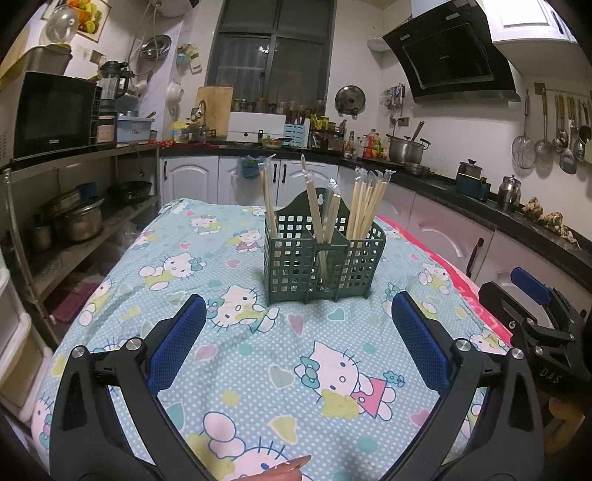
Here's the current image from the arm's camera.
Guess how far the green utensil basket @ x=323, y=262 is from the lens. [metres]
It's 0.329 m away.
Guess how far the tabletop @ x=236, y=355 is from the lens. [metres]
It's 0.231 m away.
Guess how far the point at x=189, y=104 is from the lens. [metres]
It's 1.616 m away.
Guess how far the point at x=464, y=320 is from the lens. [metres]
It's 0.306 m away.
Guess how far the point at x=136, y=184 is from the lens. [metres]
It's 1.181 m away.
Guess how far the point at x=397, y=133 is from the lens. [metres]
It's 1.666 m away.
